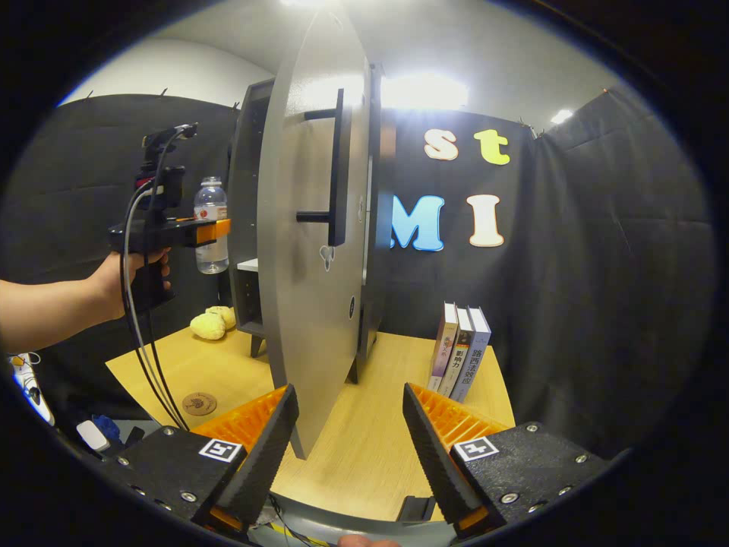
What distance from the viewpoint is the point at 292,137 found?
144 mm

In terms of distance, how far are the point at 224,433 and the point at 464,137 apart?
141.2 centimetres

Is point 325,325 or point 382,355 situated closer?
point 325,325

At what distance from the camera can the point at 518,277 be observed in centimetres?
92.4

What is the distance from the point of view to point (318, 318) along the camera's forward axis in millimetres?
254

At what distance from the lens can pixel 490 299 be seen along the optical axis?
981 millimetres

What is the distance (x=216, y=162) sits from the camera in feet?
2.938

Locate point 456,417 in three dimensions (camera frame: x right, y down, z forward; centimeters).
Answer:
(4.7, 8.0, 9.4)

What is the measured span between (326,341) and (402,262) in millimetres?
811

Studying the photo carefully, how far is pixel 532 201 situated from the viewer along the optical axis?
894 mm

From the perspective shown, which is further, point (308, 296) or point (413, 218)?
point (413, 218)

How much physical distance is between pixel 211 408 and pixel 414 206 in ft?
3.688

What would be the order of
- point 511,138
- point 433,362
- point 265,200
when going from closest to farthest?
point 265,200 → point 433,362 → point 511,138

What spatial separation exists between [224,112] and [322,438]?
154.4 cm

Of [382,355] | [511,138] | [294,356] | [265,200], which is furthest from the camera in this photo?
[511,138]

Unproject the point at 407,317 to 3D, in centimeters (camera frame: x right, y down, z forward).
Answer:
(19.3, 22.0, 106.1)

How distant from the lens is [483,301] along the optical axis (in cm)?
98.9

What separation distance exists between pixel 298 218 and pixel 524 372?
105.5 centimetres

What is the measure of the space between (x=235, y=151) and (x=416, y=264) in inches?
33.50

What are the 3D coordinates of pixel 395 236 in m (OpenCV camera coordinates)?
(0.138, -0.186, 1.068)

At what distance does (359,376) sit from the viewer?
0.613 m

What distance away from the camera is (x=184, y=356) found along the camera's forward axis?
57.5cm

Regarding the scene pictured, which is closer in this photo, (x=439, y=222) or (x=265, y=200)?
(x=265, y=200)
